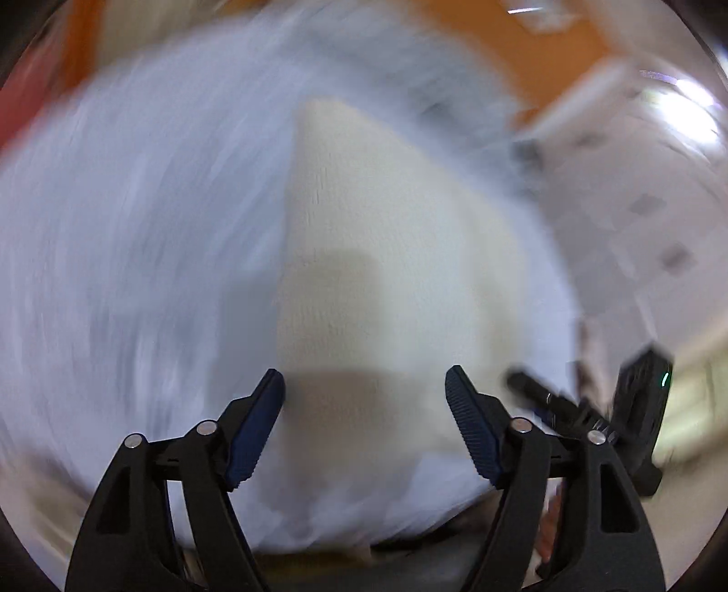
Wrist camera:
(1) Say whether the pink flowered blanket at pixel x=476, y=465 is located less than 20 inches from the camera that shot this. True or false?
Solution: The camera can't see the pink flowered blanket from here.
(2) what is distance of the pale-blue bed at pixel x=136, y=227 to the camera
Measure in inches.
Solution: Roughly 8.6 inches.
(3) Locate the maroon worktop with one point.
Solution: I can't find the maroon worktop in this picture.
